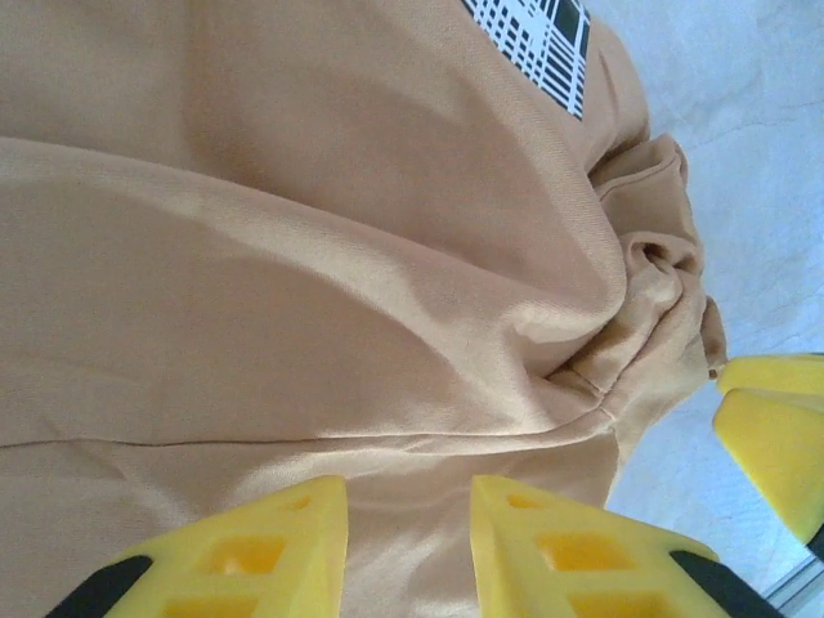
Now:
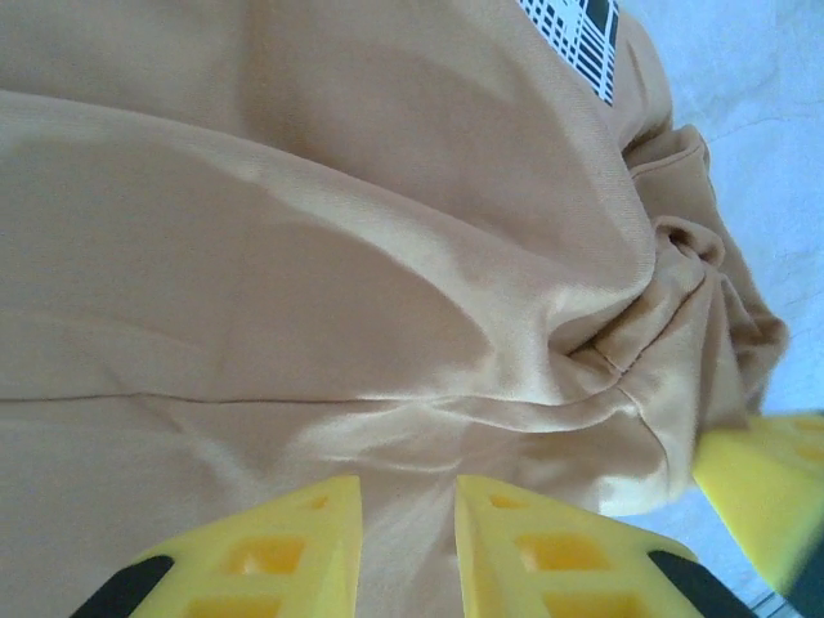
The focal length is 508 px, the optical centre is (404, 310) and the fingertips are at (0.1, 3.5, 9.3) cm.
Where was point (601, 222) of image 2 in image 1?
[568, 243]
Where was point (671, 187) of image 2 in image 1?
[646, 200]
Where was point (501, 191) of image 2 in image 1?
[460, 213]
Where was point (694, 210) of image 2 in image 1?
[669, 223]
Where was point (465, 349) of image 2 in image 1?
[428, 380]
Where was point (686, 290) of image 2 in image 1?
[664, 307]
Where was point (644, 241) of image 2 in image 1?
[610, 259]
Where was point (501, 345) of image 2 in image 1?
[468, 373]
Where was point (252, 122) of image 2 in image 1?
[194, 152]
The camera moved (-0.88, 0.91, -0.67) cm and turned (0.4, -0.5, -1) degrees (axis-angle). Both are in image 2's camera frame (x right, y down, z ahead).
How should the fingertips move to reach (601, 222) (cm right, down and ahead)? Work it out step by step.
In image 1: (568, 243)
Lens distortion: small
Corrected for the turn = (568, 243) rotated by (-0.4, 0.5, 1) degrees = (574, 249)
Shift in x = 574 - 601 = -27 px
Pixels from centre = 574 - 404 = 170 px
Depth = (focal length * move right - pixels from centre * move ahead) / shift = (508 * (-0.88) - 170 * (-0.67)) / (-27) = (-447.04 - (-113.9)) / (-27) = -333.14 / (-27) = 12.3 cm
Right of the camera = (x - centre x) * depth / focal length = (601 - 404) * 12.3 / 508 = 4.8 cm
Down from the camera = (y - centre y) * depth / focal length = (222 - 310) * 12.3 / 508 = -2.1 cm
Offset = (right, down, depth) - fingertips = (4.8, -2.1, 12.3) - (0.1, 3.5, 9.3) = (4.7, -5.6, 3.0) cm
Between the fingers? no
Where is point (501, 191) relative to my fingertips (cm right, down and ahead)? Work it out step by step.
In image 1: (460, 213)
Lens distortion: small
Corrected for the turn = (460, 213) rotated by (-0.4, 0.5, 1) degrees = (466, 218)
Shift in x = 466 - 501 = -35 px
Pixels from centre = 466 - 404 = 62 px
Depth = (focal length * move right - pixels from centre * move ahead) / shift = (508 * (-0.88) - 62 * (-0.67)) / (-35) = (-447.04 - (-41.54)) / (-35) = -405.5 / (-35) = 11.6 cm
Right of the camera = (x - centre x) * depth / focal length = (501 - 404) * 11.6 / 508 = 2.2 cm
Down from the camera = (y - centre y) * depth / focal length = (191 - 310) * 11.6 / 508 = -2.7 cm
Offset = (right, down, depth) - fingertips = (2.2, -2.7, 11.6) - (0.1, 3.5, 9.3) = (2.1, -6.2, 2.3) cm
Between the fingers? no
